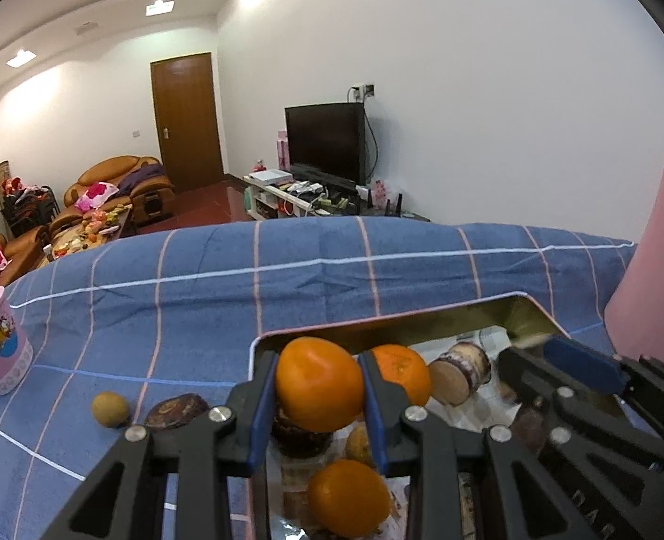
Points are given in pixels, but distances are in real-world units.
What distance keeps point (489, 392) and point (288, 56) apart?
248.2 cm

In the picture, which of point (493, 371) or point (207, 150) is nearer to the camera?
point (493, 371)

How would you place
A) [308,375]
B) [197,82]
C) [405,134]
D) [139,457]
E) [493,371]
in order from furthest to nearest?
1. [197,82]
2. [405,134]
3. [493,371]
4. [308,375]
5. [139,457]

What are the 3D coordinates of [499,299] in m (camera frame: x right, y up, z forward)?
(0.125, -0.020, 0.185)

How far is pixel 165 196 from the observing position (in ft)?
8.83

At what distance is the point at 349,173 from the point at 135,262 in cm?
142.7

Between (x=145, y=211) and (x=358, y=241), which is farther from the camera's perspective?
(x=145, y=211)

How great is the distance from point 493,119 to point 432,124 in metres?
0.31

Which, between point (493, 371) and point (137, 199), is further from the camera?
point (137, 199)

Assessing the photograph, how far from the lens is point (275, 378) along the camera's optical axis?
105mm

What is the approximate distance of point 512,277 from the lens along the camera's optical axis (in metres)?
0.22

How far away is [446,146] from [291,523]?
1.33m

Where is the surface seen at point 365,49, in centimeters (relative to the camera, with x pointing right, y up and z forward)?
(20.3, 122.6, 123.2)

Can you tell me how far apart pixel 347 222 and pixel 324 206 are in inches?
48.24

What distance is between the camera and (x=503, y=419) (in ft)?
0.47

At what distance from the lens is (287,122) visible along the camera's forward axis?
6.012 ft

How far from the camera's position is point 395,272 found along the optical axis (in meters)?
0.22

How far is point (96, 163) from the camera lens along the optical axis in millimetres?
2710

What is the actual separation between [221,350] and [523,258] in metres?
0.28

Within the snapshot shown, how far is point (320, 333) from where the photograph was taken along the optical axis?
0.17m

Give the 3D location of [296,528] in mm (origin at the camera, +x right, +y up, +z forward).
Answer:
(-16, -126, 97)

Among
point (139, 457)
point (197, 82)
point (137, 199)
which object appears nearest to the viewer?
point (139, 457)

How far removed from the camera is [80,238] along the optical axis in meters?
1.31
